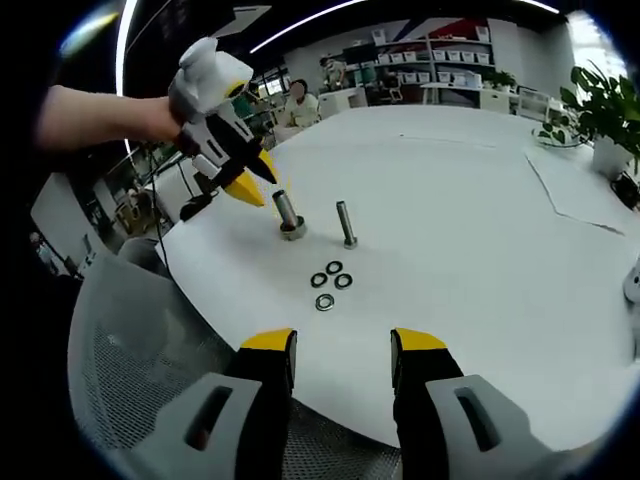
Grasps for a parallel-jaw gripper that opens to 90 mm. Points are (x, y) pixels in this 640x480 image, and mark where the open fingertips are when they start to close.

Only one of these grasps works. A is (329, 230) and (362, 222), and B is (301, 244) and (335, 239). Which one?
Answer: A

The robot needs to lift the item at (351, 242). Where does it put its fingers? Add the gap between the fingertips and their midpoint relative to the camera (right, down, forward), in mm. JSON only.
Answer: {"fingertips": [[331, 229], [360, 221]], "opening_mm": 32, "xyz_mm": [13, -14, 234]}

